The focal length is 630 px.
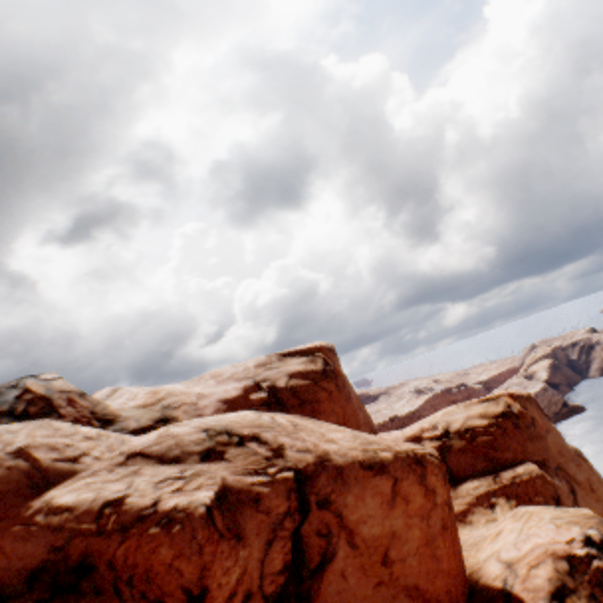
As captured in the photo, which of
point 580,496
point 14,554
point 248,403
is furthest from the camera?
point 580,496

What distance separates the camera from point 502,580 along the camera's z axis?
28107 mm

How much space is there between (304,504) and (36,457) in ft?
32.8

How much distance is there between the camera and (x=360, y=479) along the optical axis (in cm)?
2728

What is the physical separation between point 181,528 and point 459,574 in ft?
45.1

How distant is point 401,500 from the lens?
2773 cm

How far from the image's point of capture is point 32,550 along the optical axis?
2228 cm

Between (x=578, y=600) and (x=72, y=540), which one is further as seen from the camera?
(x=578, y=600)

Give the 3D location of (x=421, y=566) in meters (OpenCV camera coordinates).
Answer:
(5.27, 11.31, 26.82)

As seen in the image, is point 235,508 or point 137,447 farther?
point 137,447

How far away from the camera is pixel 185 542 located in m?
21.9

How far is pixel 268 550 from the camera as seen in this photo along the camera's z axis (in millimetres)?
23594

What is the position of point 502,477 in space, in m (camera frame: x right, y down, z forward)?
(14.21, 12.38, 42.85)

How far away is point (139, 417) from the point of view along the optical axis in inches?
1229

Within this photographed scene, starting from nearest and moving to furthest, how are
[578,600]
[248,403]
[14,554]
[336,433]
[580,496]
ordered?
[14,554] < [578,600] < [336,433] < [248,403] < [580,496]

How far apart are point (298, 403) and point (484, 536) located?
40.5 feet

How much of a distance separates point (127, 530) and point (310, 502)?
681cm

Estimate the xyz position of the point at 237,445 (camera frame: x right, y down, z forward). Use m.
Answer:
(-2.37, 5.97, 27.03)

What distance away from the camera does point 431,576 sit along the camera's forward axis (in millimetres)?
26847

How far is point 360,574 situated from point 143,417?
40.5ft

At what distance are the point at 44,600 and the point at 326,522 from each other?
32.4ft

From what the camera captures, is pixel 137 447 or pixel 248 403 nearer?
pixel 137 447

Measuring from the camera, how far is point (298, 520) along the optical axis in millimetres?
24790
